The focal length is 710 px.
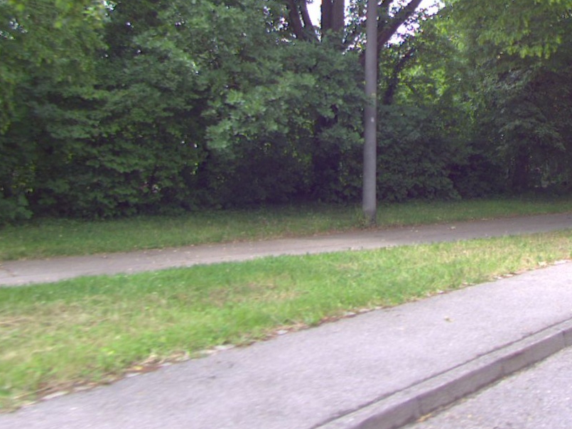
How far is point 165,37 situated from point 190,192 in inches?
155

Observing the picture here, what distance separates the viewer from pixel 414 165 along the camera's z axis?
20.3m

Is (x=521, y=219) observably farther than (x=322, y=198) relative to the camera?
No

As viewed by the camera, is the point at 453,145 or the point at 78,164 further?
the point at 453,145

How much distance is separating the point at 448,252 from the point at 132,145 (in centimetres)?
817

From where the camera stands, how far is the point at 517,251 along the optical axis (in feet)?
32.7

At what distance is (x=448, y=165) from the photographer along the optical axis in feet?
76.8

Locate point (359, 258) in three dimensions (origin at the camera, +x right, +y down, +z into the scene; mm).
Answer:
(985, 550, 9341)

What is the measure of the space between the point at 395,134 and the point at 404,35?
14.6 feet

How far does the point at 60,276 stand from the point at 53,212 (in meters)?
6.71

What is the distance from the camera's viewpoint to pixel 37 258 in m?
11.6

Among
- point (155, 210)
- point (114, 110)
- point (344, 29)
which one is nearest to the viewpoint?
point (114, 110)

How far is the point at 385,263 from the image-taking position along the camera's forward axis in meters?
8.62

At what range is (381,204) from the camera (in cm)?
2003

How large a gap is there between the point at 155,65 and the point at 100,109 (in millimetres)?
1570

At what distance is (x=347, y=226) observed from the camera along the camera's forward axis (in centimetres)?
1586

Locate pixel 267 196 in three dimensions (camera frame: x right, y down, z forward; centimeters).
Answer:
(-51, -52, 2028)

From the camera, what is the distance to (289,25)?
20.6 meters

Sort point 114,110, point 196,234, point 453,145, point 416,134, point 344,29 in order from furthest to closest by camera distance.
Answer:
point 453,145 → point 344,29 → point 416,134 → point 114,110 → point 196,234

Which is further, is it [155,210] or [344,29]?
[344,29]

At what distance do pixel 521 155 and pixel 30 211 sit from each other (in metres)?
17.0

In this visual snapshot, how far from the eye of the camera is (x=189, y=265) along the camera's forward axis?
364 inches

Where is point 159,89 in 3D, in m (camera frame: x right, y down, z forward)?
(-2.82, -2.71, 15.96)
